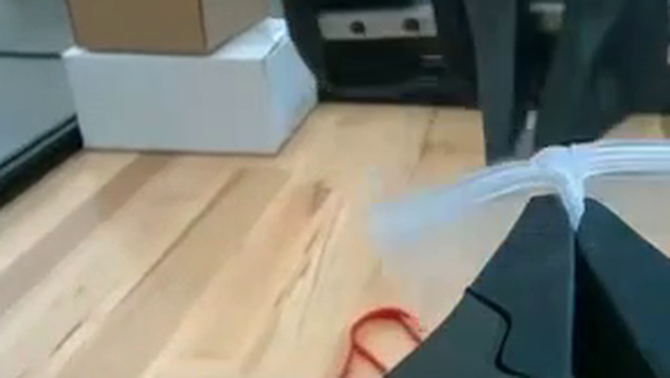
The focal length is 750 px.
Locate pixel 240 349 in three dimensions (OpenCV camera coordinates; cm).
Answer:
(-4.5, 8.0, 40.6)

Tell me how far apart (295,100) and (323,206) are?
0.442 ft

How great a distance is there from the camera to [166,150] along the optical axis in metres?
0.618

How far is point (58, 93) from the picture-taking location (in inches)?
117.79

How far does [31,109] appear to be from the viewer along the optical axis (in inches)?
113.14

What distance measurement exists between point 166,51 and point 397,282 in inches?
10.18

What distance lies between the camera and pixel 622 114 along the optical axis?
22.8 centimetres

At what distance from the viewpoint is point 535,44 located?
233 millimetres

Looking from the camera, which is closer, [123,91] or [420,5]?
[420,5]

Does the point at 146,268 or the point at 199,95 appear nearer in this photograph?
the point at 146,268

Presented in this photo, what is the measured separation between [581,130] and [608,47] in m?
0.033

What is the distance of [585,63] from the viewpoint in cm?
19.5

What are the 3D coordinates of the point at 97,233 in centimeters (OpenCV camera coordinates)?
(-14.7, 2.7, 52.5)

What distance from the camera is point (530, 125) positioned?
20.4cm

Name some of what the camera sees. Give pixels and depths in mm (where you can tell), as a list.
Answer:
- wooden counter (219,289): 455 mm
- red rubber band (374,346)
- clear plastic bag (562,176)

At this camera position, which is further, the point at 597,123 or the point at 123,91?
the point at 123,91

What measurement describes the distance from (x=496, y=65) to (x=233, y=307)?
0.271 meters

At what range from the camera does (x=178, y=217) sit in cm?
53.3
